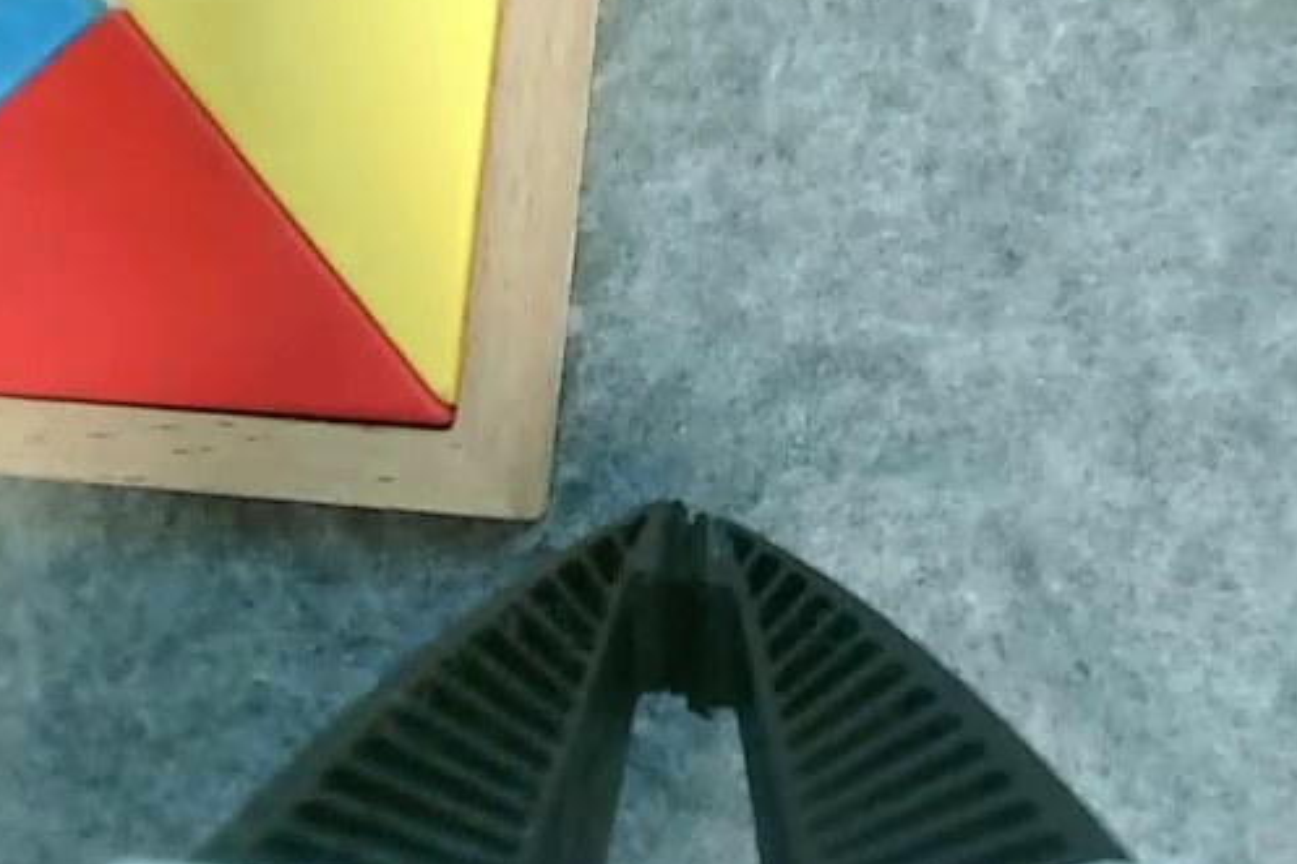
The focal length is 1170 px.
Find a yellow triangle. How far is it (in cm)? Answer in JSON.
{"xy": [324, 9], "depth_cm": 14.2}
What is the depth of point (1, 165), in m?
0.143
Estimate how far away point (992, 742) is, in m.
0.090
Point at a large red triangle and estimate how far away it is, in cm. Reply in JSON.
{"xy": [92, 251], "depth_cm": 14.0}
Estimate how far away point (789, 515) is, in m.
0.137
